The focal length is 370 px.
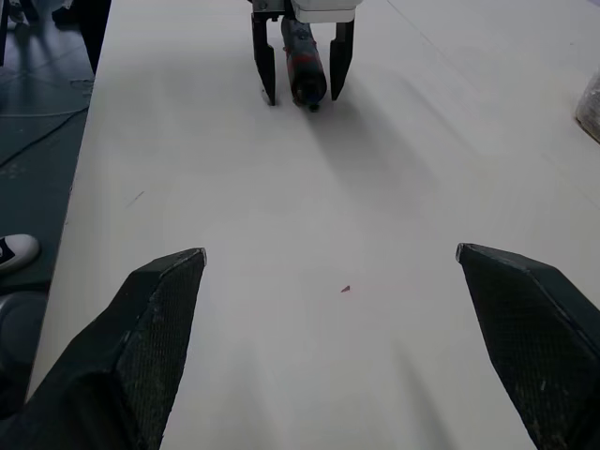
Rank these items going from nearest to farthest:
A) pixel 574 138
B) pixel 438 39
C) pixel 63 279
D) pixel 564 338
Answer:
1. pixel 564 338
2. pixel 63 279
3. pixel 574 138
4. pixel 438 39

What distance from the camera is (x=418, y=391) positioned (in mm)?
179

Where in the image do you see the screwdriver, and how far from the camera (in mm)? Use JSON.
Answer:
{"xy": [302, 56], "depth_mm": 336}

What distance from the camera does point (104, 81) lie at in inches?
13.36

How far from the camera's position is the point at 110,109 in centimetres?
31.1

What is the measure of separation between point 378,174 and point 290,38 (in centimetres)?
18.1

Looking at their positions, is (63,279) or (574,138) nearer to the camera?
(63,279)

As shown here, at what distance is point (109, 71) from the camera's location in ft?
1.151

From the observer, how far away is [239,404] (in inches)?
6.60

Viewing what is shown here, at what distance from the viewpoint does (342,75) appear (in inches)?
12.99

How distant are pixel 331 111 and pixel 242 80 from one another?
3.67 inches

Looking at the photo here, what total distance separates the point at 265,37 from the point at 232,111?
66 millimetres

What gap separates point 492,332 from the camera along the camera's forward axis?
85mm

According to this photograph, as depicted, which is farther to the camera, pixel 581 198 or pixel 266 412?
pixel 581 198

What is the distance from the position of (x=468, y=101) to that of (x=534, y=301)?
0.353m

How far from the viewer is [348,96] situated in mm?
353

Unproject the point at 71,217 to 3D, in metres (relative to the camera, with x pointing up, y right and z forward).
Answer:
(0.006, -0.144, 0.236)

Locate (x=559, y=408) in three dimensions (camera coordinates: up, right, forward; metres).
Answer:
(-0.032, 0.046, 0.064)
